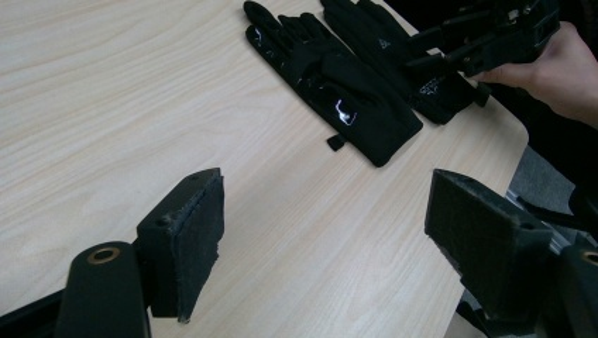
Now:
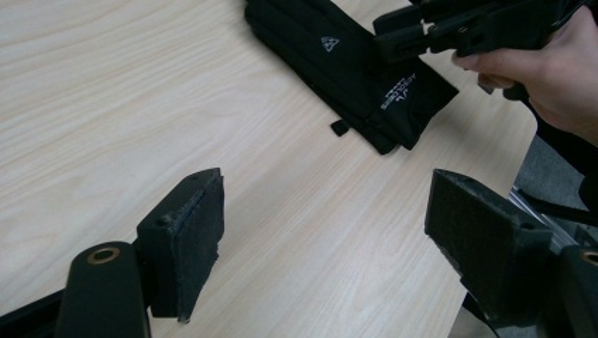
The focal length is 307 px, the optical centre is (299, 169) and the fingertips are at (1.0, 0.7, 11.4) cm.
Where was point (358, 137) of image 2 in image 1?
[353, 151]
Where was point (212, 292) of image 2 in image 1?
[213, 302]
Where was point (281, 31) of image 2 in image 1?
[279, 51]
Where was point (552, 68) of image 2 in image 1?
[540, 76]
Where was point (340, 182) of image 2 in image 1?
[336, 195]
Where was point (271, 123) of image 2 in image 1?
[269, 139]
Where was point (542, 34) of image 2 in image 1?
[528, 53]
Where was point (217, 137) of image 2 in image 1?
[218, 153]
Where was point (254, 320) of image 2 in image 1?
[253, 330]
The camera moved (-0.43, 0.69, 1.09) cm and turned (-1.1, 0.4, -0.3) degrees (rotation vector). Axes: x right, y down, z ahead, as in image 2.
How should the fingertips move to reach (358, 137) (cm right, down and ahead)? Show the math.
Match in image 1: (353, 151)
Lens distortion: small
With the camera's turn undone = (353, 151) rotated by (1.1, -0.4, 0.3) degrees = (351, 145)
Parallax in y = 145 - 137 = 8 px, too small to triangulate
Depth by eye ≈ 27.8 cm
Right of the camera = (x - centre x) · depth / focal length = (358 - 299) · 27.8 / 307 = 5.3 cm
Down from the camera = (y - centre y) · depth / focal length = (137 - 169) · 27.8 / 307 = -2.9 cm
From the fingertips = (right, down, depth) - fingertips = (5.3, -2.9, 27.8) - (1.0, 0.7, 11.4) = (4.3, -3.6, 16.4) cm
Between the fingers? no
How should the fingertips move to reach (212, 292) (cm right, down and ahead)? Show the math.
Match in image 1: (213, 302)
Lens distortion: small
With the camera's turn undone = (213, 302) rotated by (1.1, -0.4, 0.3) degrees = (211, 295)
Parallax in y = 295 - 292 = 3 px, too small to triangulate
Depth by eye ≈ 18.8 cm
Right of the camera = (x - centre x) · depth / focal length = (212 - 299) · 18.8 / 307 = -5.3 cm
Down from the camera = (y - centre y) · depth / focal length = (292 - 169) · 18.8 / 307 = 7.5 cm
From the fingertips = (right, down, depth) - fingertips = (-5.3, 7.5, 18.8) - (1.0, 0.7, 11.4) = (-6.3, 6.8, 7.4) cm
Between the fingers? no
